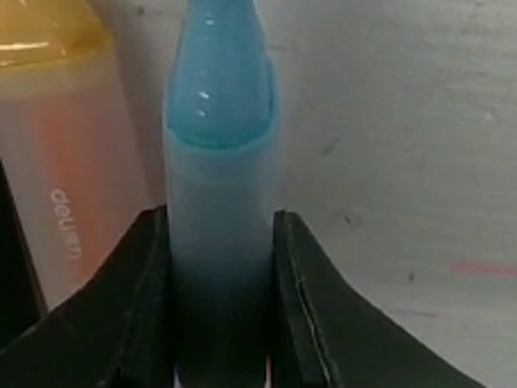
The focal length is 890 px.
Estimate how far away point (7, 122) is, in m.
0.144
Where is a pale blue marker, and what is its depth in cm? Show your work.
Location: (220, 104)
Edges: (168, 201), (274, 201)
Apparent size = 274 − 168 = 106 px
Physical size ≈ 1.3 cm
Depth = focal length × physical size ÷ apparent size = 890 × 1.3 ÷ 106 = 10.9 cm
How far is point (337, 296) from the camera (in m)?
0.100
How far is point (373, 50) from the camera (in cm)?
14.7
